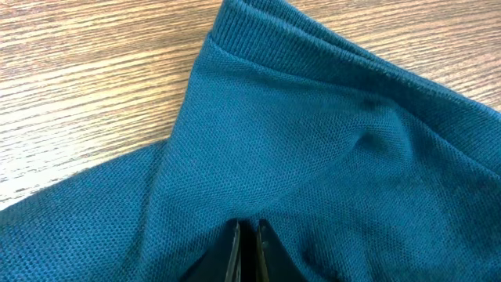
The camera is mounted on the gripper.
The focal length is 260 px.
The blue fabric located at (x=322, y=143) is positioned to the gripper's right.
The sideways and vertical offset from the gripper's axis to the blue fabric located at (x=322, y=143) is 0.03 metres to the right and 0.03 metres up.
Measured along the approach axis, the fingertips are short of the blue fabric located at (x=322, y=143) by 0.02 metres.
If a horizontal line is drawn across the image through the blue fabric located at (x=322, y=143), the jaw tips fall below it.
